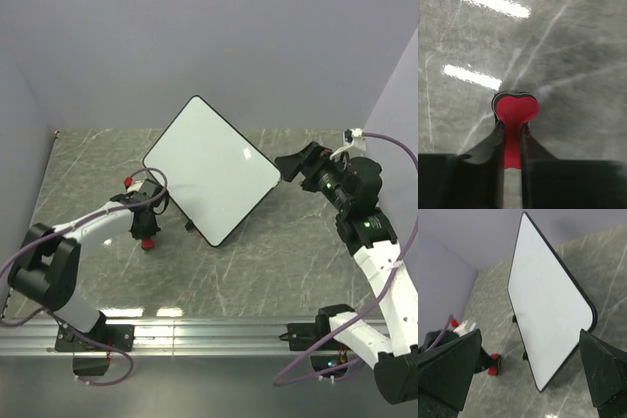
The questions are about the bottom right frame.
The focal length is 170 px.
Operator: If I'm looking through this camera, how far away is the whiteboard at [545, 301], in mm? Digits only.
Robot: 382
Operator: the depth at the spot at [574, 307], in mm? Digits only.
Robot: 277
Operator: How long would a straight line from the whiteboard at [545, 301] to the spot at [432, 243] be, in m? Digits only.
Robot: 0.735
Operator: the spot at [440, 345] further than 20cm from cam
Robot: Yes.
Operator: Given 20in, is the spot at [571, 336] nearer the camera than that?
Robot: Yes.
